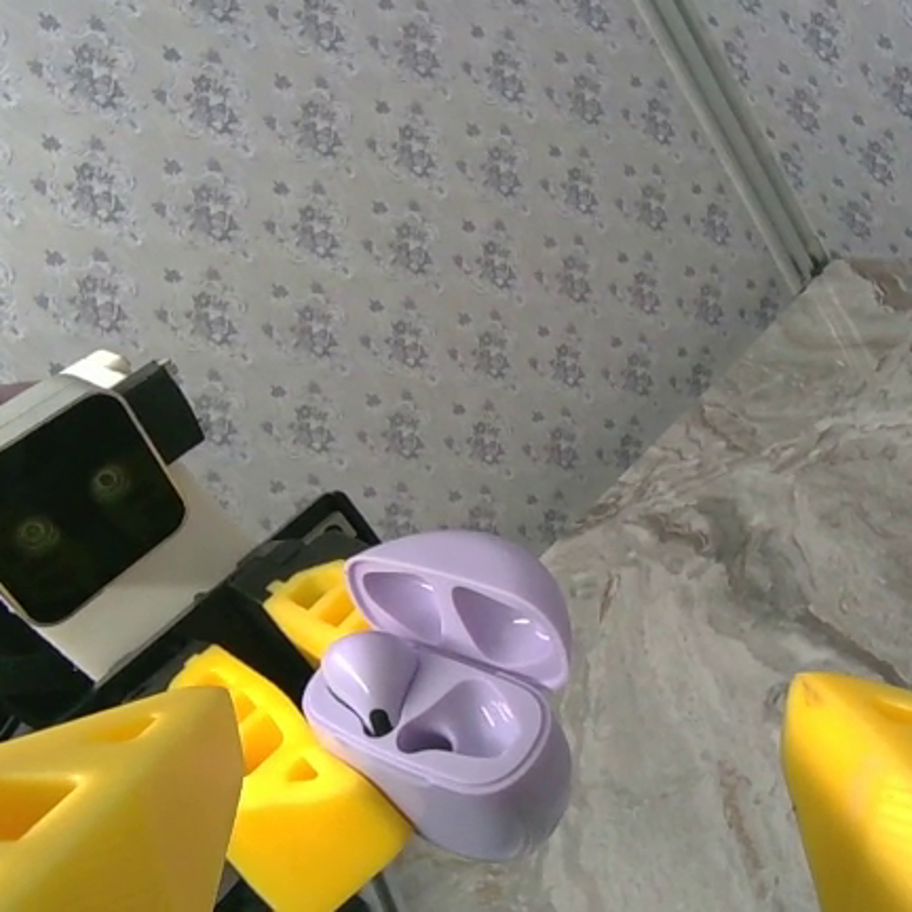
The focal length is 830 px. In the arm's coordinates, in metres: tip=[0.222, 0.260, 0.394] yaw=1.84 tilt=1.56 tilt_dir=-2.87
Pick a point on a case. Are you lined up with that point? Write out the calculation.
Case: pixel (471, 765)
Where the gripper would land if lowered straight down: below the picture
Offset right in the picture: about -0.021 m
Offset up in the picture: about 0.020 m
Picture right, in the arm's axes = (cos(yaw), sin(yaw)) = (cos(1.84), sin(1.84)) = (-0.266, 0.964)
Picture up, in the arm's axes = (-sin(yaw), cos(yaw)) = (-0.964, -0.266)
Move = offset right * picture right + offset up * picture up = -0.021 * (-0.266, 0.964) + 0.020 * (-0.964, -0.266) = (-0.014, -0.026) m
Goal = tip + move = (0.222, 0.260) + (-0.014, -0.026) = (0.208, 0.234) m
Distance to move = sqrt((-0.014)^2 + (-0.026)^2) = 0.030 m
Lined up (within 0.02 m)? 0.030 >= 0.02, so no
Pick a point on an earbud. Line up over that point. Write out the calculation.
Earbud: pixel (368, 668)
Where the gripper would land if lowered straight down: below the picture
Offset right in the picture: about -0.031 m
Offset up in the picture: about 0.034 m
Picture right, in the arm's axes = (cos(yaw), sin(yaw)) = (cos(1.84), sin(1.84)) = (-0.266, 0.964)
Picture up, in the arm's axes = (-sin(yaw), cos(yaw)) = (-0.964, -0.266)
Move = offset right * picture right + offset up * picture up = -0.031 * (-0.266, 0.964) + 0.034 * (-0.964, -0.266) = (-0.025, -0.039) m
Goal = tip + move = (0.222, 0.260) + (-0.025, -0.039) = (0.197, 0.221) m
Distance to move = sqrt((-0.025)^2 + (-0.039)^2) = 0.046 m
Lined up already (within 0.02 m)? 0.046 >= 0.02, so no
